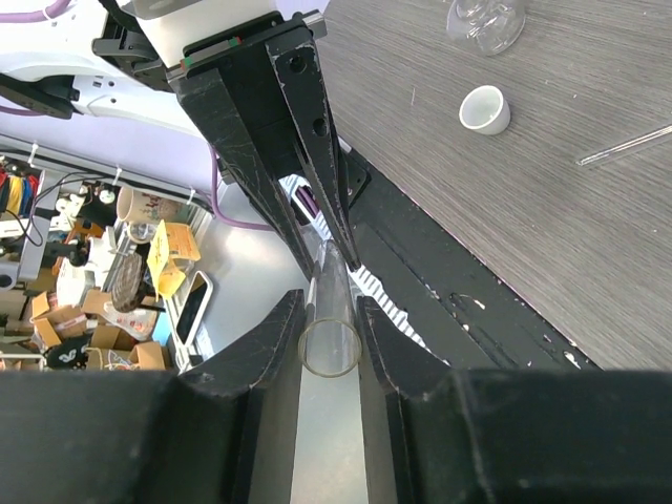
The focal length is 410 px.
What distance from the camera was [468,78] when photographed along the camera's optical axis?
46.5 cm

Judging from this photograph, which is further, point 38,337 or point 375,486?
point 38,337

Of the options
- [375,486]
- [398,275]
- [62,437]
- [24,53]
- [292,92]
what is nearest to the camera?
[62,437]

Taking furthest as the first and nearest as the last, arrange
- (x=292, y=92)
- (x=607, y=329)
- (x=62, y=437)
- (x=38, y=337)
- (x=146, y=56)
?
(x=38, y=337)
(x=607, y=329)
(x=146, y=56)
(x=292, y=92)
(x=62, y=437)

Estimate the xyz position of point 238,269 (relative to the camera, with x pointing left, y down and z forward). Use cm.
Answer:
(18.5, 3.3, 77.0)

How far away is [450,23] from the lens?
429mm

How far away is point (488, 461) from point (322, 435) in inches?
21.80

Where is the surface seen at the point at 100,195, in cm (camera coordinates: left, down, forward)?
(69.4, -16.3, 119.2)

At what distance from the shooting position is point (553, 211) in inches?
14.62

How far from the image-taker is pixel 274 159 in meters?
0.228

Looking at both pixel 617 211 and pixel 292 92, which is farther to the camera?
pixel 617 211

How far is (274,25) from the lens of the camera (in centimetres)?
19.1

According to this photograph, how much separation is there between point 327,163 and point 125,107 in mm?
367

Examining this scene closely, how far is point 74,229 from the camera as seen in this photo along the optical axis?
132.9 cm

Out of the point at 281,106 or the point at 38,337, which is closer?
the point at 281,106

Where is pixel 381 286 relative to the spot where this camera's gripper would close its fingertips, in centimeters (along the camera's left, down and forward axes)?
(-5.7, 2.4, 35.6)

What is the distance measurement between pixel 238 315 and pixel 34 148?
0.441 m

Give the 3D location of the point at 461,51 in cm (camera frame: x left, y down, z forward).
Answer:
(-14.5, -23.4, 47.9)

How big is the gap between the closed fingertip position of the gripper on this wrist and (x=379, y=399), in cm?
10.0

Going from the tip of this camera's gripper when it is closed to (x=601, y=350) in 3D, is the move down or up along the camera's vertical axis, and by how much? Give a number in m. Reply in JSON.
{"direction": "down", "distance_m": 0.061}

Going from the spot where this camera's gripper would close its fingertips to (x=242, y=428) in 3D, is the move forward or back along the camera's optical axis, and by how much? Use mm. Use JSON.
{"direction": "back", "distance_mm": 98}

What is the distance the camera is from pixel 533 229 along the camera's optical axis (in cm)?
38.2

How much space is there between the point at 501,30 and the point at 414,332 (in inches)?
13.04

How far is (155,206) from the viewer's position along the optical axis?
0.928m

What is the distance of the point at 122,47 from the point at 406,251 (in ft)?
1.116

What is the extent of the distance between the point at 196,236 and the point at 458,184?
2.156 feet

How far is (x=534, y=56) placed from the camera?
41.1 cm
